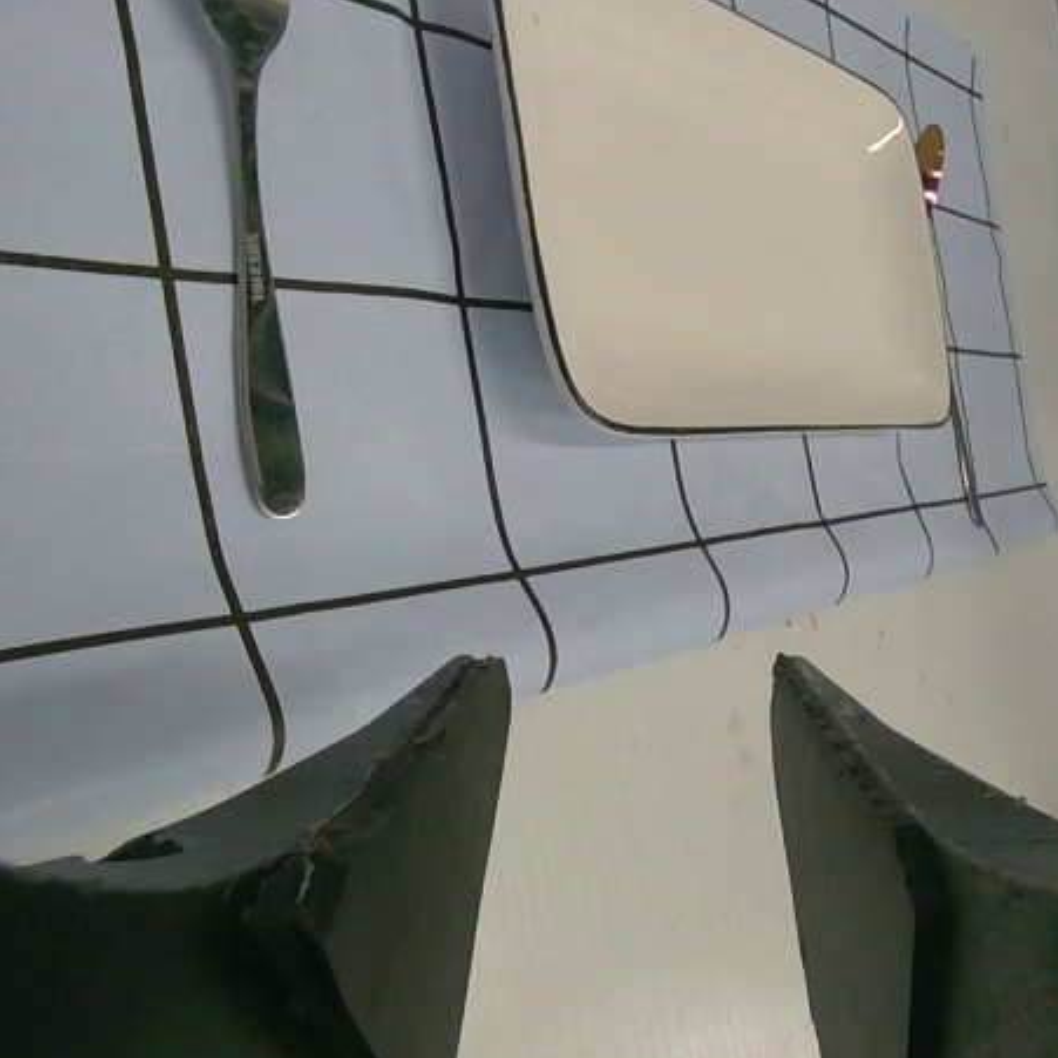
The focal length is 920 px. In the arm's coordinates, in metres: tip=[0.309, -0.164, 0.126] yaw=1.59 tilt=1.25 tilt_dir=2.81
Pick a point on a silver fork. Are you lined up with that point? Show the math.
Silver fork: pixel (245, 41)
Where the gripper would land, going straight down: (341, 704)
Offset right in the image ≈ -0.042 m
Offset up in the image ≈ 0.154 m
Image right, in the arm's axes = (cos(yaw), sin(yaw)) = (cos(1.59), sin(1.59)) = (-0.019, 1.000)
Image up, in the arm's axes = (-sin(yaw), cos(yaw)) = (-1.000, -0.019)
Move = offset right × image right + offset up × image up = -0.042 × (-0.019, 1.000) + 0.154 × (-1.000, -0.019) = (-0.153, -0.045) m
Goal = tip + move = (0.309, -0.164) + (-0.153, -0.045) = (0.156, -0.209) m
Length of the move = √((-0.153)² + (-0.045)²) = 0.159 m
Lined up (within 0.02 m)? 0.159 ≥ 0.02, so no
